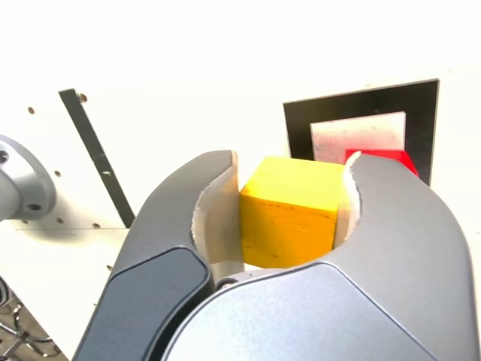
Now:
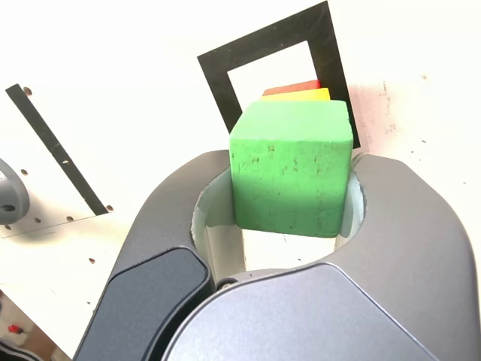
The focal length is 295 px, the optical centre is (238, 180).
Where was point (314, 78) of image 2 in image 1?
[400, 148]
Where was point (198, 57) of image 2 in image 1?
[284, 104]
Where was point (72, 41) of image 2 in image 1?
[147, 60]
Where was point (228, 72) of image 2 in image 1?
[311, 124]
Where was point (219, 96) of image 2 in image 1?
[294, 145]
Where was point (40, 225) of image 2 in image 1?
[62, 225]
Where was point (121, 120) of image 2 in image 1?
[180, 146]
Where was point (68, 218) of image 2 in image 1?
[94, 225]
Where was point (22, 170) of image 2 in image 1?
[55, 171]
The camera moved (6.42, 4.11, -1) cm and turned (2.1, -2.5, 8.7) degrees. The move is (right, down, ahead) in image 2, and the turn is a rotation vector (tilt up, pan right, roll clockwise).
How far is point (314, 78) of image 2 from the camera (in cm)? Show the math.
Same point in image 1: (400, 148)
Lens distortion: small
Corrected for the turn = (400, 148) rotated by (-2.1, 2.5, -8.7) degrees = (410, 133)
Disparity in x = 410 - 314 = 96 px
Pixels from centre = 410 - 238 = 172 px
Depth = (focal length * move right - pixels from centre * move ahead) / disparity = (295 * 6.42 - 172 * (-1)) / 96 = (1893.9 - (-172)) / 96 = 2065.9 / 96 = 21.5 cm
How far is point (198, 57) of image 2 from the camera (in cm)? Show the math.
Same point in image 1: (284, 104)
Lens distortion: small
Corrected for the turn = (284, 104) rotated by (-2.1, 2.5, -8.7) degrees = (286, 108)
Disparity in x = 286 - 198 = 88 px
Pixels from centre = 286 - 238 = 48 px
Depth = (focal length * move right - pixels from centre * move ahead) / disparity = (295 * 6.42 - 48 * (-1)) / 88 = (1893.9 - (-48)) / 88 = 1941.9 / 88 = 22.1 cm
